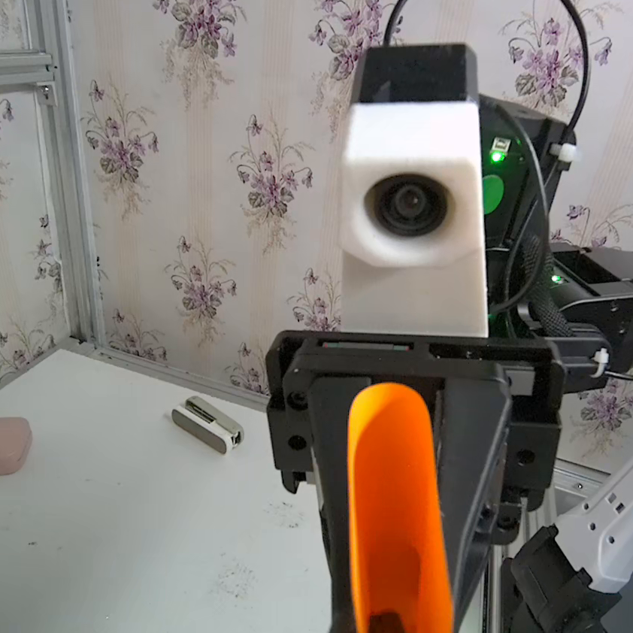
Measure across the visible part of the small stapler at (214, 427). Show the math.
True span ≈ 10.7 cm
Endpoints: (179, 404), (239, 444)
Apparent span = sqrt((239 - 179)^2 + (444 - 404)^2) = 72 px
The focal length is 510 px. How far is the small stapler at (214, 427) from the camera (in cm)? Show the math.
Depth = focal length * true span / apparent span = 510 * 10.7 / 72 = 75.8 cm
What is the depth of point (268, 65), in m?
0.663
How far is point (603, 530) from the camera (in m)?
0.449
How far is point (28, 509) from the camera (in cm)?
57.7
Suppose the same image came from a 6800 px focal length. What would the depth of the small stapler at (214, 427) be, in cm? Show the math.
Depth = focal length * true span / apparent span = 6800 * 10.7 / 72 = 1010.6 cm
